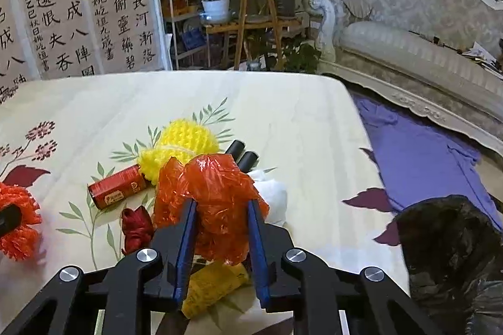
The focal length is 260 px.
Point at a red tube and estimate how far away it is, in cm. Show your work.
Location: (117, 187)
Edge pixels: (112, 174), (124, 199)
Size in pixels = sqrt((124 - 112)**2 + (199 - 174)**2) = 28 px
True size ~ 2.4 cm
Distance from the camera = focal length * true size / size in pixels = 260 * 2.4 / 28 = 22.3 cm
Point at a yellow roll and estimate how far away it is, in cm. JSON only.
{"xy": [211, 288], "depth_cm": 13.6}
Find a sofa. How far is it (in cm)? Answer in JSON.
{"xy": [431, 41], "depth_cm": 117.5}
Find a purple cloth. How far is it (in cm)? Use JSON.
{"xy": [423, 158], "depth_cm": 103.2}
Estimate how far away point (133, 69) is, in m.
1.149
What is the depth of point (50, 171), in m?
0.254
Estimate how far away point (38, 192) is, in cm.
22.7
